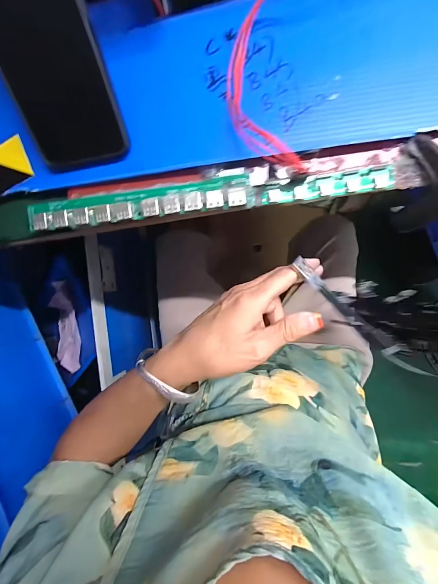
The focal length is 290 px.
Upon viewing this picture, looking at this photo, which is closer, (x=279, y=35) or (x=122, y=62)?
(x=279, y=35)

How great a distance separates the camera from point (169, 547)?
18.2cm

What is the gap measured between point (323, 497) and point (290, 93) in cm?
31.9

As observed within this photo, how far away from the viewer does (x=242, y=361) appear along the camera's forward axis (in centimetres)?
20.8

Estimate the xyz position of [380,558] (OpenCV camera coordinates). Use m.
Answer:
(0.101, 0.167, 0.180)

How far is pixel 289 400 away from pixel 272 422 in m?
0.072

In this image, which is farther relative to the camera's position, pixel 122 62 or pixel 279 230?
pixel 279 230

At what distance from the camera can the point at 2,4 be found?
0.215 metres

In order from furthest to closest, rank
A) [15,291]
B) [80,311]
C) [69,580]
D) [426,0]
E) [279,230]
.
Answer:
[279,230] > [80,311] > [15,291] > [426,0] > [69,580]

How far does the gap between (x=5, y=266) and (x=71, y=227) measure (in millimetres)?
344

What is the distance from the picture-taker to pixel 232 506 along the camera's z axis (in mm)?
195

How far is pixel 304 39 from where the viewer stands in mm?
217

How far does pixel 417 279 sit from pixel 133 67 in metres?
0.862

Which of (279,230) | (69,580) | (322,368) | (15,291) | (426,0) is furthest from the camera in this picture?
(279,230)

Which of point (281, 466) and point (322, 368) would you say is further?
point (322, 368)

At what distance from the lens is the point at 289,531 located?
174mm

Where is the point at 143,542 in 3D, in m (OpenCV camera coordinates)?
(-0.052, 0.172, 0.197)

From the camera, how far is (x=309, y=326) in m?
0.214

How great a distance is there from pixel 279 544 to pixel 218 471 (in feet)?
0.369

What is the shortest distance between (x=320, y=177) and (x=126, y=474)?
0.288 meters

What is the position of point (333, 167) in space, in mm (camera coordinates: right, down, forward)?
(90, -98, 226)

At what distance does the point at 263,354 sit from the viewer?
0.688 feet

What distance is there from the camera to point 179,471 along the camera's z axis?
0.843 feet
